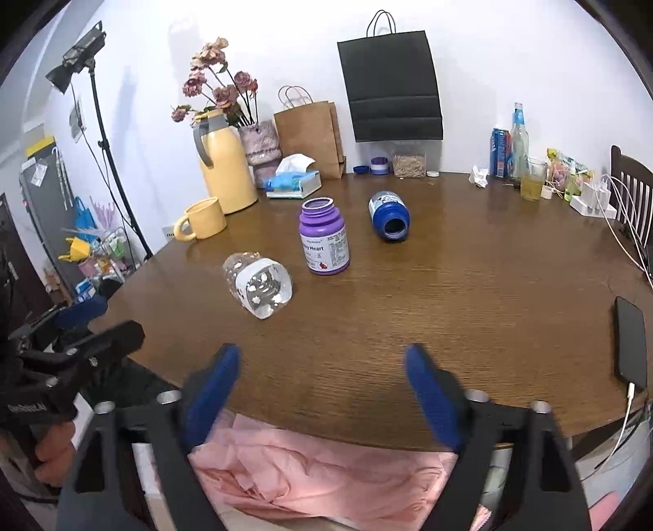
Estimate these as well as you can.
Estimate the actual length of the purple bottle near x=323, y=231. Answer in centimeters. I'd guess 10.7 centimeters.
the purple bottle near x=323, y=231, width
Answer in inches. 2.3 inches, roughly.
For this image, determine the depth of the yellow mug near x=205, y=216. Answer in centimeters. 53.7 centimeters, roughly.
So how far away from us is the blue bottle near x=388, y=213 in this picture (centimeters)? 36.8 centimeters from the camera.
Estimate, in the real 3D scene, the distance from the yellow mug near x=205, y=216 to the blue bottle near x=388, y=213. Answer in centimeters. It's about 41.8 centimeters.
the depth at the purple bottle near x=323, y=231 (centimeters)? It's roughly 31.8 centimeters from the lens.
